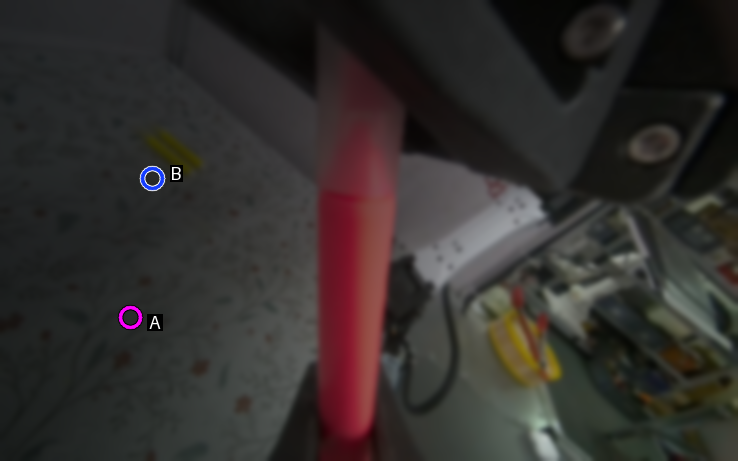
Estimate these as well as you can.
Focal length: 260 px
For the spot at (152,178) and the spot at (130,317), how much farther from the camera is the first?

approximately 132 mm

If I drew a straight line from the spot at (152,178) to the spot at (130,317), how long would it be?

approximately 228 mm

